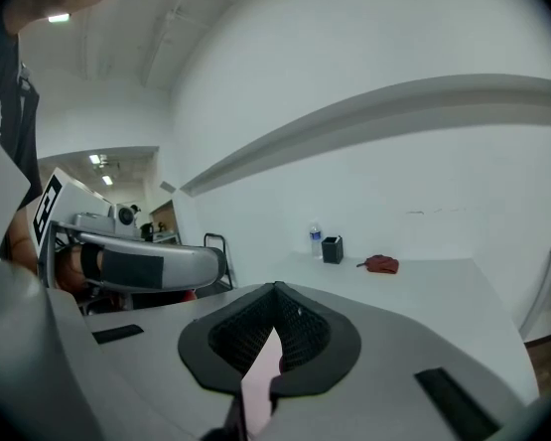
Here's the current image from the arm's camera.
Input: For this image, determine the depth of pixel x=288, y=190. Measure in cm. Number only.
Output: 90
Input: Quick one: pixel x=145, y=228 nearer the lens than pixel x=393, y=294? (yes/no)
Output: No
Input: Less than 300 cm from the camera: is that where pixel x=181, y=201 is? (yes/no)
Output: Yes
